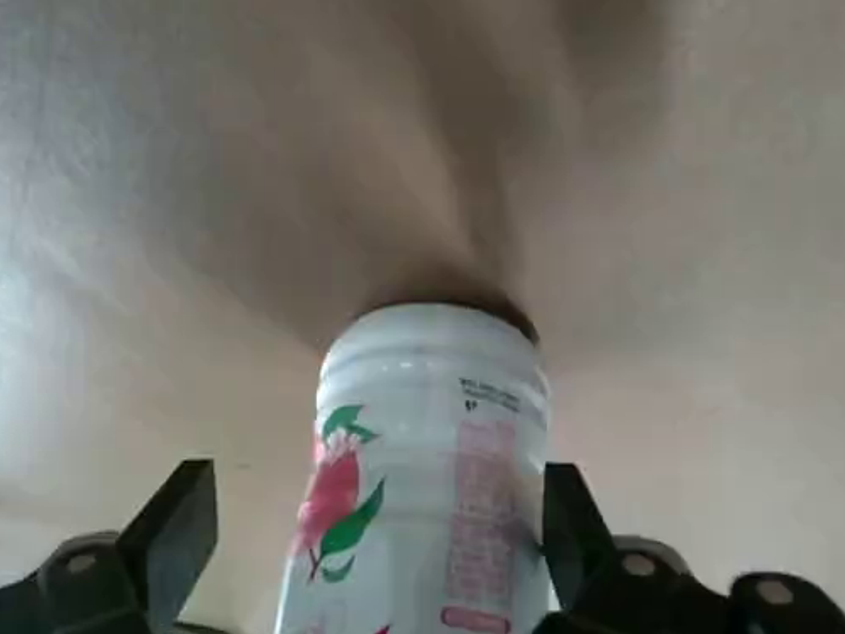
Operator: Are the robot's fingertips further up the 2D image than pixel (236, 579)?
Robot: yes
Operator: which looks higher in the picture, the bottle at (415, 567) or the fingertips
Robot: the fingertips
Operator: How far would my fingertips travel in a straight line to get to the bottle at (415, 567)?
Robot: 3cm
